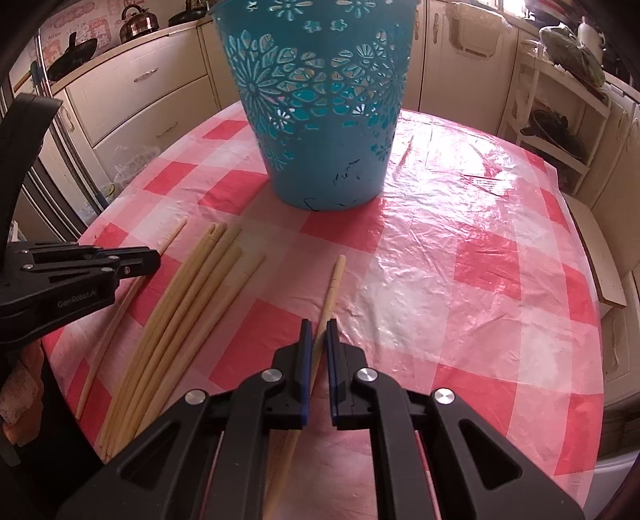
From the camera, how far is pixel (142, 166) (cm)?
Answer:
76
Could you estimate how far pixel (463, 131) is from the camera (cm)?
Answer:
26
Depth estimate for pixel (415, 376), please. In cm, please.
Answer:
11
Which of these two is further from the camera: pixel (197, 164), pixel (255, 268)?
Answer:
pixel (197, 164)
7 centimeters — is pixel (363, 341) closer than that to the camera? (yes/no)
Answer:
No
